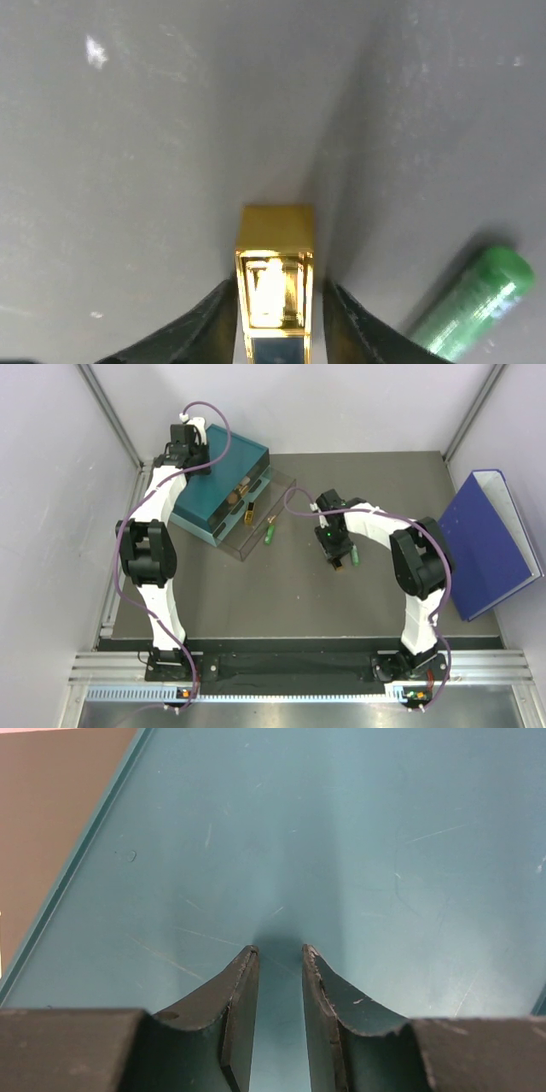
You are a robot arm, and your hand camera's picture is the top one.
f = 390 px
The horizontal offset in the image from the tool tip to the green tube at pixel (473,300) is 6.7cm right.
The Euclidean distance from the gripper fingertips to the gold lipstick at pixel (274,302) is 2.3cm.
